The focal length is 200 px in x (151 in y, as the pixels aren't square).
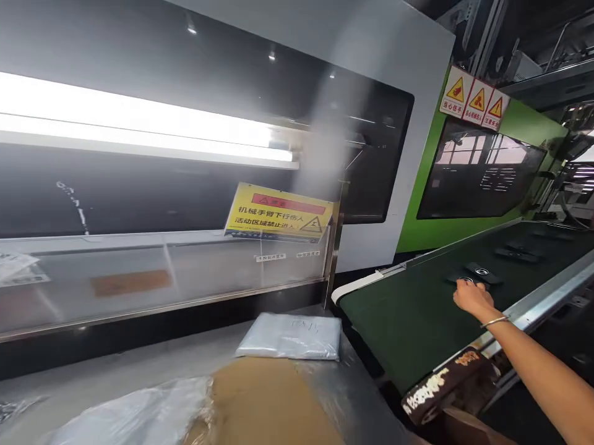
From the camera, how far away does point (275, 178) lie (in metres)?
0.837

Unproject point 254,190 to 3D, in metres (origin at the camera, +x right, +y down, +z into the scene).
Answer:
(-0.109, -0.119, 0.595)

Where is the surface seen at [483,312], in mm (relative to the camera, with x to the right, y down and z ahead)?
(362, 242, 308)

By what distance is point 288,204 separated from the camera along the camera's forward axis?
0.631 m

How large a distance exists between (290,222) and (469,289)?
536mm

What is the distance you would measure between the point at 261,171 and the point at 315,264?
536 mm

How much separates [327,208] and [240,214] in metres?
0.258

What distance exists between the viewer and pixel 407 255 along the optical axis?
2.903 feet

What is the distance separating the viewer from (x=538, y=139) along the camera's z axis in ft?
2.664

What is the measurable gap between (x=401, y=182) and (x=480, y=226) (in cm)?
68.6

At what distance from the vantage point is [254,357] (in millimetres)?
678

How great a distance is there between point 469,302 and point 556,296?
0.341 metres

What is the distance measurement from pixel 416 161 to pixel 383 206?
0.266m

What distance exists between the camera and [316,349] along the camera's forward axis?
0.630 meters

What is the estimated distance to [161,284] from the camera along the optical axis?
0.691 m

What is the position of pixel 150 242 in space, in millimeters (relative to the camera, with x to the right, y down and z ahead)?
(-358, 66, 625)

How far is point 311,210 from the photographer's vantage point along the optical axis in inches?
25.80

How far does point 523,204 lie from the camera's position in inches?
41.43
